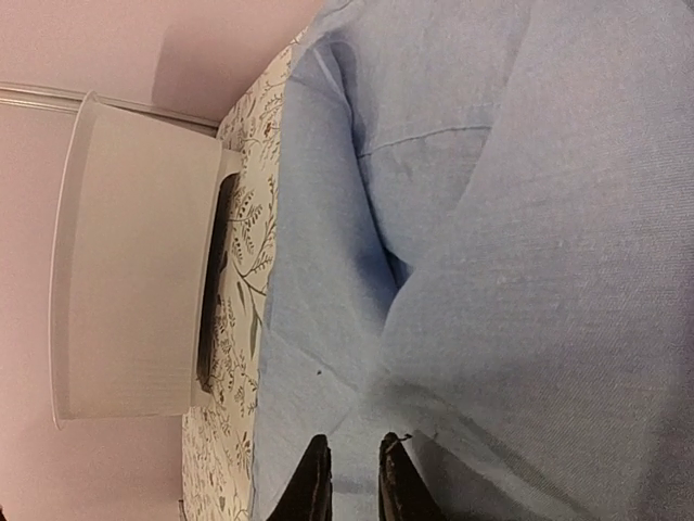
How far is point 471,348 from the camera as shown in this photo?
72 millimetres

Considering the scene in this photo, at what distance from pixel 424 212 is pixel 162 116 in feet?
1.860

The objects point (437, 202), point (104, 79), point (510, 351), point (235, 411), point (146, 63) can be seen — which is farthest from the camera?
point (104, 79)

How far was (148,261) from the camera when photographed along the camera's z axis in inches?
12.08

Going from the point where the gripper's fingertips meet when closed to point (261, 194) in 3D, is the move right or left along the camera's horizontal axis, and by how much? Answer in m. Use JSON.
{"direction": "left", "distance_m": 0.069}

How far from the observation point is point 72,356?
266 millimetres

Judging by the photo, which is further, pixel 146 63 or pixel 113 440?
pixel 113 440

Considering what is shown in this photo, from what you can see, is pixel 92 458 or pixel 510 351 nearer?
pixel 510 351

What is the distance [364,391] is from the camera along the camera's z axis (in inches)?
4.48

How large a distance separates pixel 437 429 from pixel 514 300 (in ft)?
0.135

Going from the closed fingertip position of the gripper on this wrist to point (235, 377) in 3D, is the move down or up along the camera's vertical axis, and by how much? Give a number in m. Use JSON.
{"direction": "down", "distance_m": 0.045}

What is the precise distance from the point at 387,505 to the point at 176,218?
0.320 metres

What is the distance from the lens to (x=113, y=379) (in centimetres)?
29.5

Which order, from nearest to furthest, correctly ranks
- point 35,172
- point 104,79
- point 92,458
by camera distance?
point 104,79, point 35,172, point 92,458

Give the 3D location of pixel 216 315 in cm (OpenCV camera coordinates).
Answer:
(-13.8, 5.9, 36.6)

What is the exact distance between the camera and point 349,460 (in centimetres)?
11.8

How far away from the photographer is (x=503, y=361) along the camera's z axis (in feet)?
0.215

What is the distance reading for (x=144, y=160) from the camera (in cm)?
29.5

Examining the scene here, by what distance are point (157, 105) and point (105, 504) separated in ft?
2.455

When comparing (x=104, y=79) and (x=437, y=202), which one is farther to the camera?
(x=104, y=79)

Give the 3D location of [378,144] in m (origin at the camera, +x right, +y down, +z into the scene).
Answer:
(0.010, -0.040, 0.125)

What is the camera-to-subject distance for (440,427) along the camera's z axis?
3.25 inches

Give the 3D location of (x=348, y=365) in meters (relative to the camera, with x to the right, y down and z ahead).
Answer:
(0.000, 0.037, 0.126)

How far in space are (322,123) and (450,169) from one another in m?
0.068

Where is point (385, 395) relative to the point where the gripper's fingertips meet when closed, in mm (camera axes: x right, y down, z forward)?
(9, -13, 8)

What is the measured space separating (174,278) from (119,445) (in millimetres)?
465

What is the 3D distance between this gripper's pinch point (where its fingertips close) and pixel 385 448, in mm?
15
